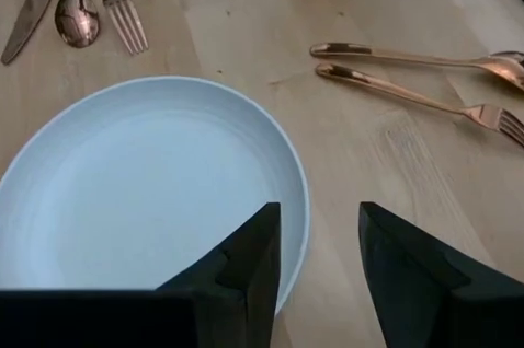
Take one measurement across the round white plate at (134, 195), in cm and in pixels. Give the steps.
Actual span ≈ 19.4 cm
Edge pixels: (3, 176), (309, 202)
Span in pixels = √((309 − 3)² + (202 − 176)²) = 307 px
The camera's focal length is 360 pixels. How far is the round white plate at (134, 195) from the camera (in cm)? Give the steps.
Distance from the camera = focal length × actual span / span in pixels = 360 × 19.4 / 307 = 22.7 cm
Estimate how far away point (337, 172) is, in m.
0.256
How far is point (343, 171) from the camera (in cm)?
25.7
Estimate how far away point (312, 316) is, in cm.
21.7
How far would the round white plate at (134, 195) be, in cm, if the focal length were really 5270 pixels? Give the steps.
Distance from the camera = focal length × actual span / span in pixels = 5270 × 19.4 / 307 = 333.0 cm
